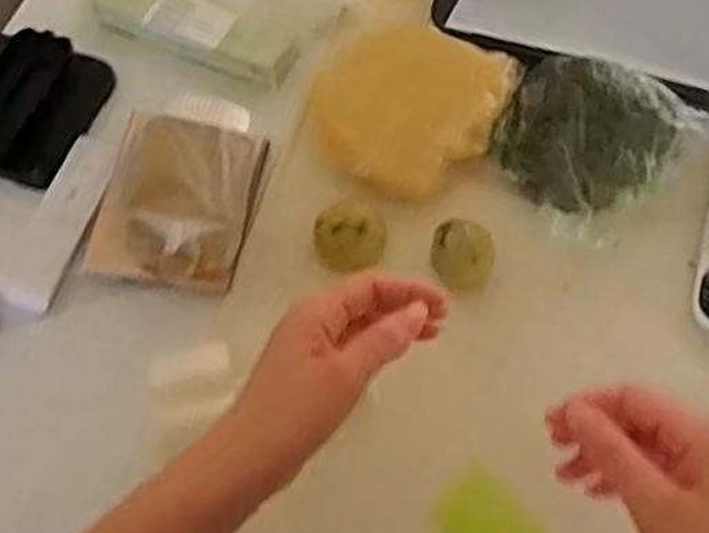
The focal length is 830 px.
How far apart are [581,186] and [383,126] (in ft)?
0.52

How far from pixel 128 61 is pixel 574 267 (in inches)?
15.91

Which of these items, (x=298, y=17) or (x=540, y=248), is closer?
(x=540, y=248)

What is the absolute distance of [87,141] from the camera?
655 millimetres

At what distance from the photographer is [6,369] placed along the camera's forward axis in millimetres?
597

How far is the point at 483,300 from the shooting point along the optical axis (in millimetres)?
619

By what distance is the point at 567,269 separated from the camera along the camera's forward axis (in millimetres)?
611

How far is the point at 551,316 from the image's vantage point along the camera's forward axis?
24.03 inches

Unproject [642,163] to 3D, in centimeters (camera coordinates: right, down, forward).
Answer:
(21.1, -7.7, 58.9)

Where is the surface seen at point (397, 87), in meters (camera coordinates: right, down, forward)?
(0.035, -0.145, 0.647)

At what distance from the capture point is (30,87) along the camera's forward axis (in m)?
0.65

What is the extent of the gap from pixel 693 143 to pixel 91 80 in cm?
47.6

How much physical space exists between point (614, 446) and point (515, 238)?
0.845ft

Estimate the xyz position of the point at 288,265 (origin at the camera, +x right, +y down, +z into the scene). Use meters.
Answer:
(-0.048, -0.004, 0.632)

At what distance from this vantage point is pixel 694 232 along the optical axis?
2.012 ft

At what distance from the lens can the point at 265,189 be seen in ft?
2.13

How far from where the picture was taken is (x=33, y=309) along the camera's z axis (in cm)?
60.8

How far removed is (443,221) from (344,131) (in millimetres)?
105

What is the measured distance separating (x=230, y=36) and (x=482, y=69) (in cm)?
21.0
